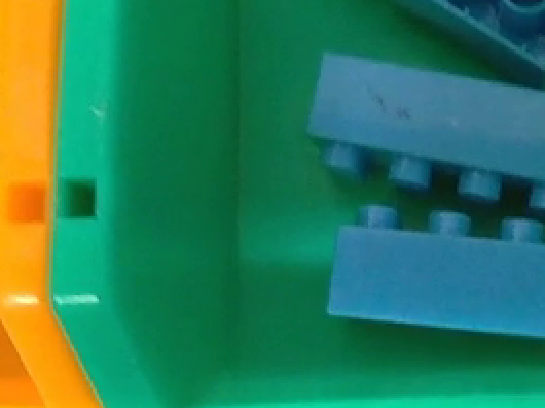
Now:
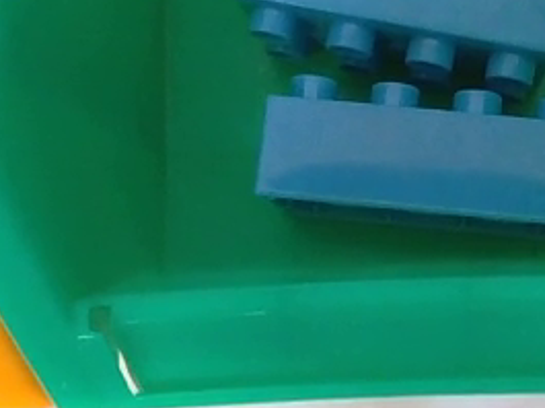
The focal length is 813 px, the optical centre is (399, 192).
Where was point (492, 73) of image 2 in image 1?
[535, 203]
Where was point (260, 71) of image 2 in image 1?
[323, 191]
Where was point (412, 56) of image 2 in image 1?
[463, 188]
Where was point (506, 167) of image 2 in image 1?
out of view
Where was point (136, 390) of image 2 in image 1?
out of view
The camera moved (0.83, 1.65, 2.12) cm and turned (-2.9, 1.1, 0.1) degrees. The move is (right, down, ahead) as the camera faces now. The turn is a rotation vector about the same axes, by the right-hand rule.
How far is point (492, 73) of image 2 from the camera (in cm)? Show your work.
Same point in image 1: (535, 203)
Lens distortion: small
Corrected for the turn = (535, 203) rotated by (2.9, -1.1, -0.1) degrees = (519, 162)
Disparity in y = 162 − 73 = 89 px
Pixels from centre = 162 − 192 = -30 px
Depth = (focal length × move down − pixels from centre × move ahead) / disparity = (813 × 1.65 − (-30) × 2.12) / 89 = (1341.45 − (-63.6)) / 89 = 1405.05 / 89 = 15.8 cm
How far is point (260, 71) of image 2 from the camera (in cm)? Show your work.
Same point in image 1: (323, 191)
Lens distortion: small
Corrected for the turn = (323, 191) rotated by (2.9, -1.1, -0.1) degrees = (307, 150)
Disparity in y = 150 − 71 = 79 px
Pixels from centre = 150 − 192 = -42 px
Depth = (focal length × move down − pixels from centre × move ahead) / disparity = (813 × 1.65 − (-42) × 2.12) / 79 = (1341.45 − (-89.04)) / 79 = 1430.49 / 79 = 18.1 cm
